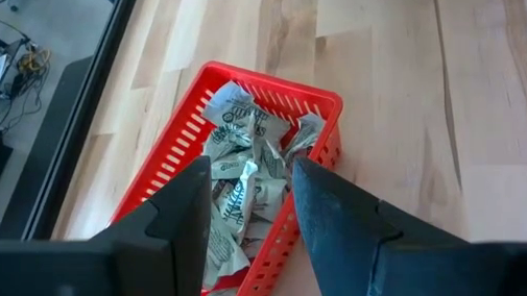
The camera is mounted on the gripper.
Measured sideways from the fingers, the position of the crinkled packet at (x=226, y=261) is 0.8 cm to the left.
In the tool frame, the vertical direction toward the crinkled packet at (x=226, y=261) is down.
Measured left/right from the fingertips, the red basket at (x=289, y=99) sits 3.1 cm to the right.
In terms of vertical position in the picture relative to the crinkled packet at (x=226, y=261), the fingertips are further up.
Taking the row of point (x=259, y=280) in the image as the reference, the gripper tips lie above it.
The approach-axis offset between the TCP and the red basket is 10.4 cm.
